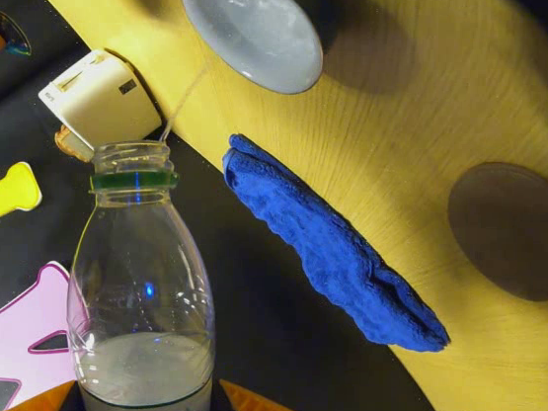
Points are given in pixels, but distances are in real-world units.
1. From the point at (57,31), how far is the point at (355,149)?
550 mm.
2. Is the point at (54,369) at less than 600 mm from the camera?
Yes.
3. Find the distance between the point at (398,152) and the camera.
165 mm.
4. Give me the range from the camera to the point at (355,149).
197 mm.
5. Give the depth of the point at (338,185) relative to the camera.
251 mm.
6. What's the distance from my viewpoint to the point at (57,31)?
393 mm.
